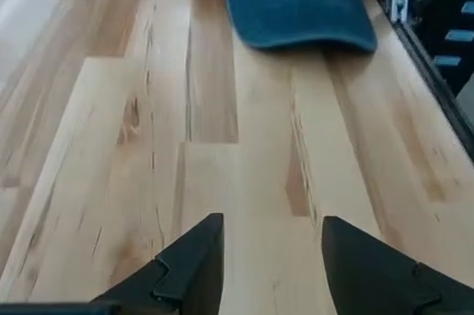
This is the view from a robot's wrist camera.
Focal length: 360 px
Q: What move in the plane perpendicular to the gripper's axis makes the tool tip face the blue cap located at (296,9) head-on?
Options: 34 millimetres to the right, then 84 millimetres up | 34 millimetres to the right, then 84 millimetres down | 34 millimetres to the left, then 84 millimetres down | 34 millimetres to the left, then 84 millimetres up
A: 34 millimetres to the right, then 84 millimetres up
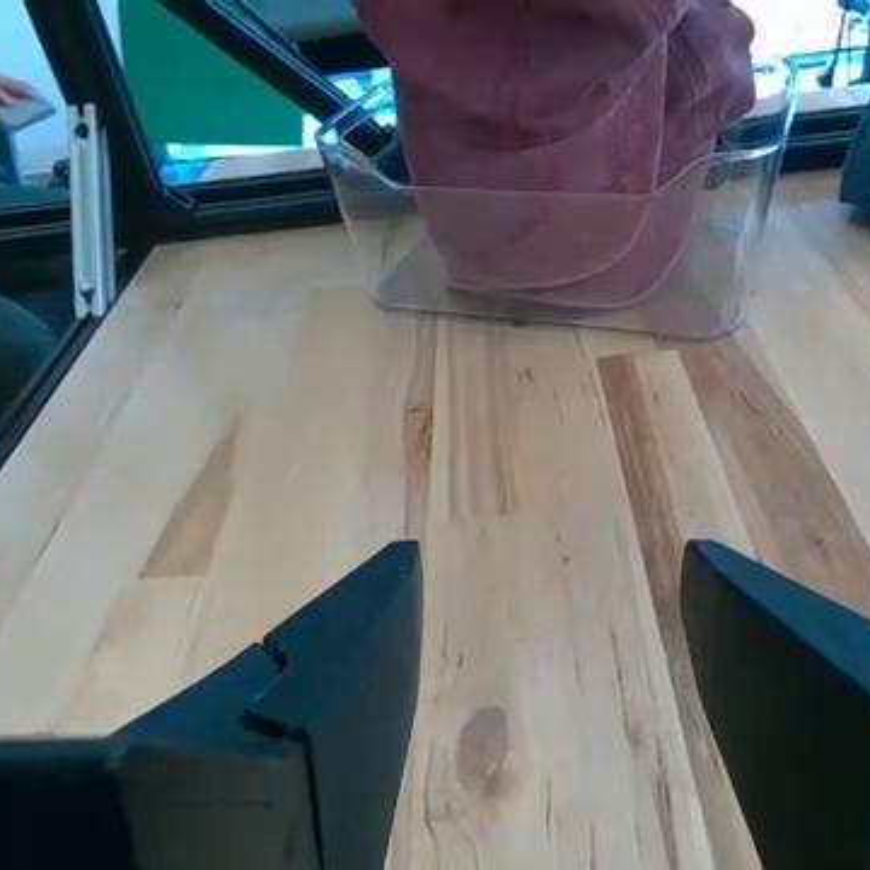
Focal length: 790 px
Q: What move in the plane perpendicular to the gripper's axis makes the tool tip face the bin located at (718,230) head-on?
Options: 116 millimetres to the right, then 10 millimetres up | 116 millimetres to the left, then 10 millimetres up
A: 116 millimetres to the right, then 10 millimetres up
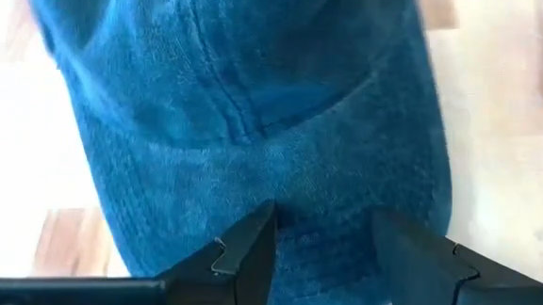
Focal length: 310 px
Q: What move in the plane perpendicular to the gripper's axis makes the tool tip face the brim located at (321,276) head-on? Roughly is fine.
A: 4 millimetres to the left, then 20 millimetres down
